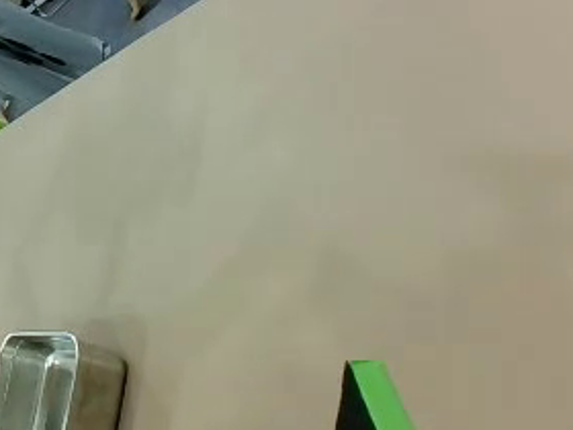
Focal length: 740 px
[request] Please tell me the depth of the surface at <522, 91> as seen from the camera. (in inches)
[reply] approx. 16.2 in
[request] Please tell me the depth of the table at pixel <408, 158> as seen from the camera. (in inches)
[reply] approx. 18.3 in
[request] Please tell me the depth of the surface at <324, 396> as seen from the camera. (in inches)
[reply] approx. 17.9 in
[request] Please tell me the depth of the surface at <189, 207> as seen from the camera. (in inches)
[reply] approx. 25.0 in
[request] Please tell me the depth of the surface at <78, 216> as seen from the camera. (in inches)
[reply] approx. 31.4 in
[request] Please tell me the depth of the surface at <248, 23> as seen from the camera. (in inches)
[reply] approx. 25.7 in
[request] Find the depth of the surface at <453, 23>. (in inches)
[reply] approx. 18.4 in
[request] quick q: the surface at <441, 336> under 20 in from the cam?
[reply] yes
